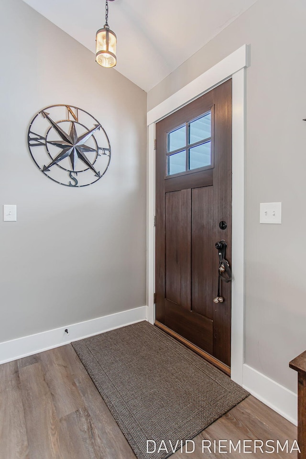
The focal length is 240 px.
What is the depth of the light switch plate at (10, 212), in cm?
181.9
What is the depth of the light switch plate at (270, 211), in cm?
137.4
